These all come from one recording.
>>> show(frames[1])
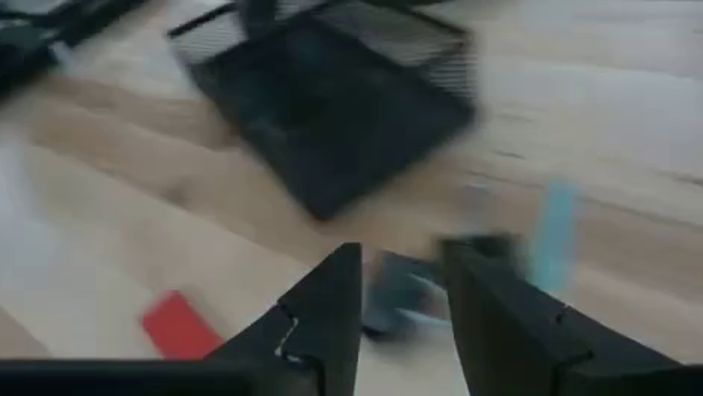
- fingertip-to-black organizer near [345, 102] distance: 19.3 centimetres
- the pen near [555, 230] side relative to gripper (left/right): right
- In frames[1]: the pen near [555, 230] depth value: 19.7 centimetres
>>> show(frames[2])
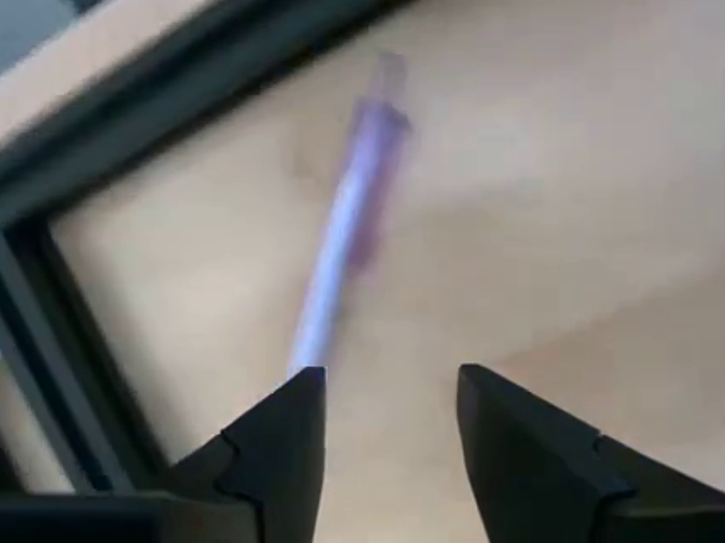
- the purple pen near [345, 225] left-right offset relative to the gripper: left: 1.0 centimetres
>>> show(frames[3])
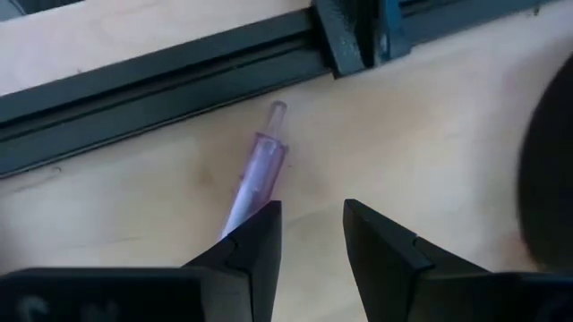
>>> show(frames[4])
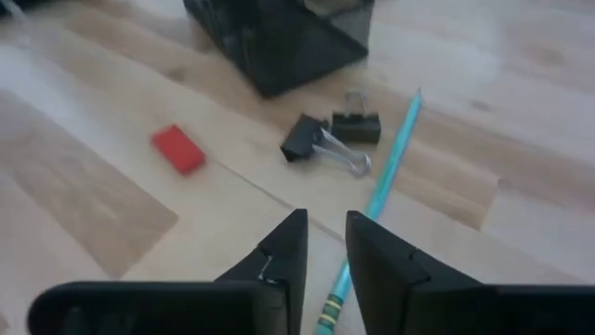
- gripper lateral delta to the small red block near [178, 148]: left: 9.4 centimetres
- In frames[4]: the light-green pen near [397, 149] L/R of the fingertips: right
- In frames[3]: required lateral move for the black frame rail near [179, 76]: left
